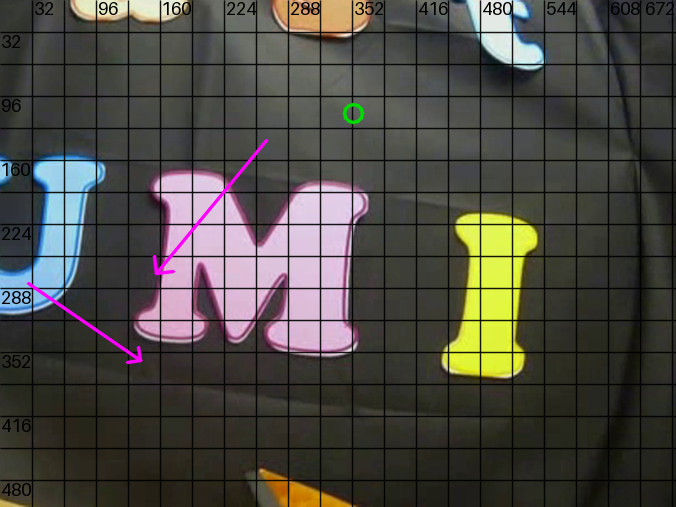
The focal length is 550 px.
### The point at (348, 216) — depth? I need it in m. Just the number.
0.884

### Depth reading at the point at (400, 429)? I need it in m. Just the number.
0.833

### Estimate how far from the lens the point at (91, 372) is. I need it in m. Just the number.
0.759

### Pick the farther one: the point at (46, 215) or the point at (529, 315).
point at (529, 315)

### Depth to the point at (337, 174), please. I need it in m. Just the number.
0.903

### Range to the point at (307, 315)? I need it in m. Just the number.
0.835

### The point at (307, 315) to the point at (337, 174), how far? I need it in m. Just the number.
0.266

